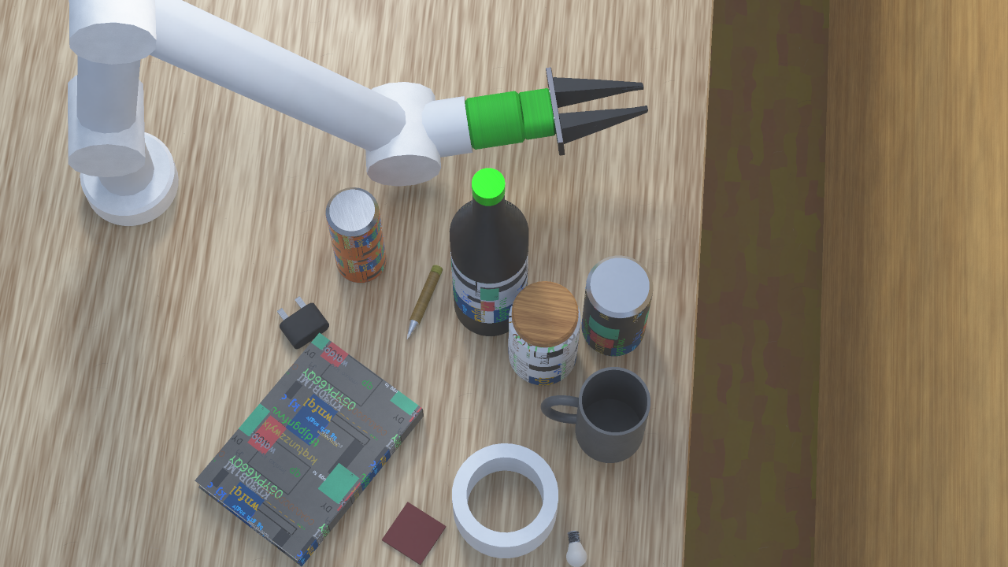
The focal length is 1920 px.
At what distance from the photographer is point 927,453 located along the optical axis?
1998mm

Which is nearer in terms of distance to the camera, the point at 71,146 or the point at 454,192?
the point at 71,146

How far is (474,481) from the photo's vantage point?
1917mm

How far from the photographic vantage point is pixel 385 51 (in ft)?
6.924

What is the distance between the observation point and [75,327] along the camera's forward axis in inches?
78.45

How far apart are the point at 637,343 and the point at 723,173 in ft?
3.479

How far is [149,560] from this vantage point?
1.903 meters

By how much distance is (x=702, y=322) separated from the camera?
289.4cm

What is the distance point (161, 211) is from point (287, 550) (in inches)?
15.72

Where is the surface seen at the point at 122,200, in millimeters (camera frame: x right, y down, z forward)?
(-399, -87, 2007)

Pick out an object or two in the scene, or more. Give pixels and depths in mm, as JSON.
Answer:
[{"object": "charger", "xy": [302, 324], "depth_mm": 1972}]

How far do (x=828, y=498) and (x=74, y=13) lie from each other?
1401mm

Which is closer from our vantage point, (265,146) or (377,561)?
(377,561)

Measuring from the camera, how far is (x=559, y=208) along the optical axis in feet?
6.700

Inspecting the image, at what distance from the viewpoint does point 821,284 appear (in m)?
2.917

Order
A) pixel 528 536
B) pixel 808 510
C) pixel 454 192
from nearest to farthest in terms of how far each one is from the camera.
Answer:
1. pixel 528 536
2. pixel 454 192
3. pixel 808 510

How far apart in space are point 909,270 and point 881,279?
0.190 metres

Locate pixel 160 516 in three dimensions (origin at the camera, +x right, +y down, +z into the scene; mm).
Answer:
(-344, 233, 1919)
